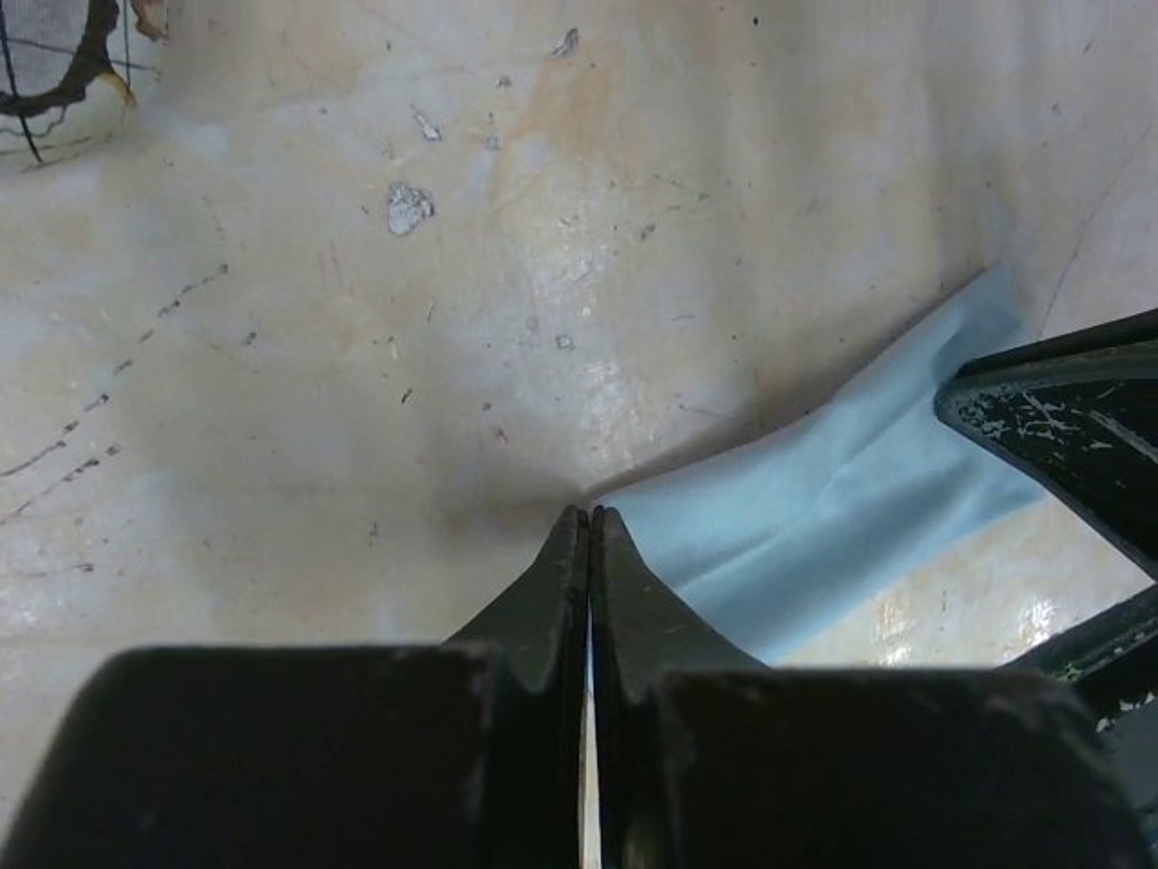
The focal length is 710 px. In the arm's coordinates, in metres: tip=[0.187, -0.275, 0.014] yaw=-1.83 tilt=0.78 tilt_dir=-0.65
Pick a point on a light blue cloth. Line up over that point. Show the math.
Light blue cloth: pixel (786, 529)
Spot straight below the gripper: (585, 520)
Error right in the picture ≈ 0.052 m
Error up in the picture ≈ -0.007 m
Picture right, in the arm's axes = (cos(yaw), sin(yaw)) = (cos(-1.83), sin(-1.83)) = (-0.256, -0.967)
Picture up, in the arm's axes = (-sin(yaw), cos(yaw)) = (0.967, -0.256)
Move = error right × picture right + error up × picture up = 0.052 × (-0.256, -0.967) + (-0.007) × (0.967, -0.256) = (-0.020, -0.048) m
Goal = tip + move = (0.187, -0.275) + (-0.020, -0.048) = (0.167, -0.323) m
Length of the move = √((-0.020)² + (-0.048)²) = 0.052 m
Already lined up (within 0.02 m)? 0.052 ≥ 0.02, so no
